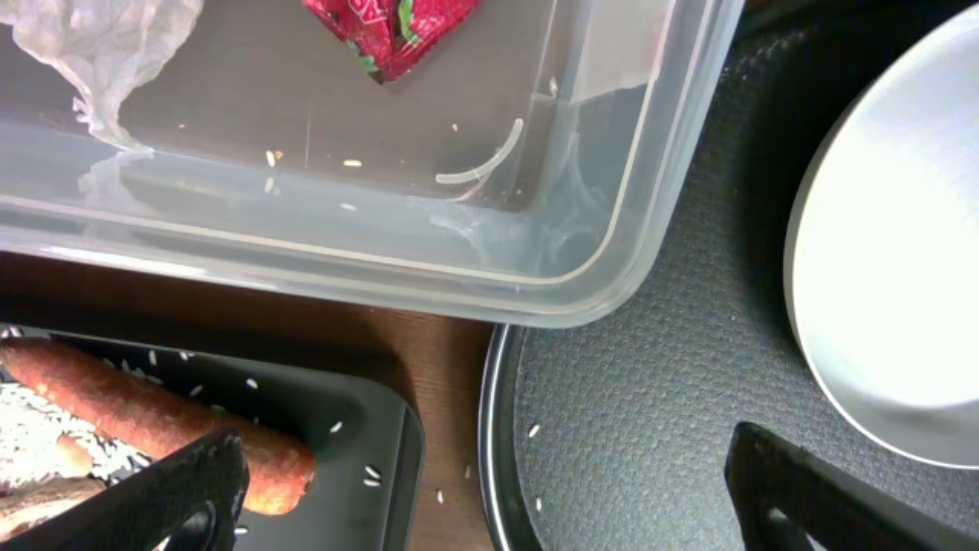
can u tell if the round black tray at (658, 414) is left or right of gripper right
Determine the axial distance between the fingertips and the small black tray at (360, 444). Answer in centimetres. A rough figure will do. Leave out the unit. 9
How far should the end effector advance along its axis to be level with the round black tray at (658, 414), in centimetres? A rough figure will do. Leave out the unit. 10
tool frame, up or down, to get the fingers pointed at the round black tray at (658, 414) down
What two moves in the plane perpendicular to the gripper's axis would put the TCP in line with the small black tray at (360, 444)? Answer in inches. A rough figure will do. 2 left, 3 down
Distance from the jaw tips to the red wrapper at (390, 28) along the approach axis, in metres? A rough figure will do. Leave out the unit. 0.11
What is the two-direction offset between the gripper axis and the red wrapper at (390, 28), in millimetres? 33 left, 74 up
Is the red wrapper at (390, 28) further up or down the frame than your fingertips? up
